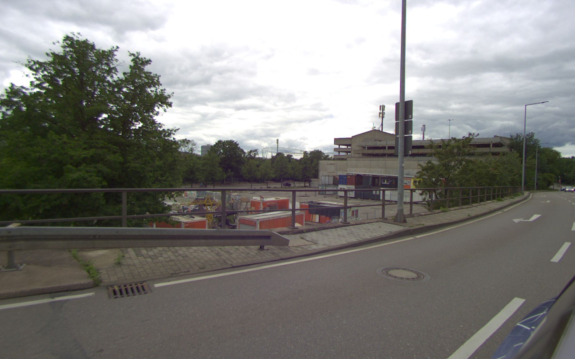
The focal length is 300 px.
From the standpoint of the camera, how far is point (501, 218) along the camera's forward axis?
42.5 feet

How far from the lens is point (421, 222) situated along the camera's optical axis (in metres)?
9.98

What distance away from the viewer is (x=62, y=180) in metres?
13.1

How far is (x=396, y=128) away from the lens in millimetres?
10005

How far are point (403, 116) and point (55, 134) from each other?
1348cm

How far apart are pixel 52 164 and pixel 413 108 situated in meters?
15.2

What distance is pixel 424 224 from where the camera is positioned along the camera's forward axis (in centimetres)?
965

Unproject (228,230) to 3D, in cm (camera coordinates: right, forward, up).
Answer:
(-654, 3332, -542)

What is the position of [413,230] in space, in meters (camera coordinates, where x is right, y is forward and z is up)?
(3.75, 9.03, -1.45)

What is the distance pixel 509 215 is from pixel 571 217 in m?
2.55

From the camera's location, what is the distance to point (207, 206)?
3088 cm

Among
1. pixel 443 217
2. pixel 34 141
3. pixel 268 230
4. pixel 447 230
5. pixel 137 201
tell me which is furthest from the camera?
pixel 268 230

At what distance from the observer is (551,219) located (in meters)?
12.9

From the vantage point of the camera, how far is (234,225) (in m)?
33.2

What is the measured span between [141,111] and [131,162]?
100 inches

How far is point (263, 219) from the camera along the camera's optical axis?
23.7 m

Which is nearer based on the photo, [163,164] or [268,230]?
[163,164]

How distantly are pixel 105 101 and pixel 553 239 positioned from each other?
19365 millimetres

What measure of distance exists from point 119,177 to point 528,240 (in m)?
17.9

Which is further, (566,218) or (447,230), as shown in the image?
(566,218)

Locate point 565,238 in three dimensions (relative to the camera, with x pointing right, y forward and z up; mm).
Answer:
(7883, 8652, -1605)

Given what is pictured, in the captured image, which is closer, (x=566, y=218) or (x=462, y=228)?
(x=462, y=228)

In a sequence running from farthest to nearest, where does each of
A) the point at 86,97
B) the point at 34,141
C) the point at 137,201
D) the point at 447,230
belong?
the point at 137,201, the point at 86,97, the point at 34,141, the point at 447,230
